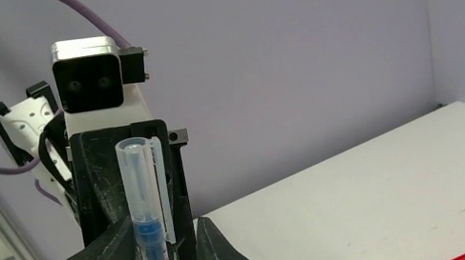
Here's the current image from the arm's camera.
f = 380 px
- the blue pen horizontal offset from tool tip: 0.7 cm left
